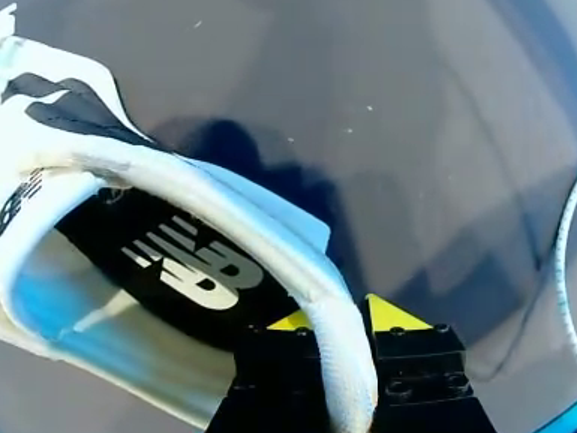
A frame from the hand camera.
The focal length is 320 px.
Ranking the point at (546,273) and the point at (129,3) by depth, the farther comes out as the point at (546,273).
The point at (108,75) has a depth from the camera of 14.9 centimeters.
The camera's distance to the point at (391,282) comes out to 19.1 centimeters.
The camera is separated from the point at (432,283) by 19.6 centimeters.
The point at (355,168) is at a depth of 18.1 centimeters.
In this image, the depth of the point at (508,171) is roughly 19.8 centimeters.
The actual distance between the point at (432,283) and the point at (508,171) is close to 10.7 centimeters.
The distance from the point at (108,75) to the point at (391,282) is 21.3 centimeters.
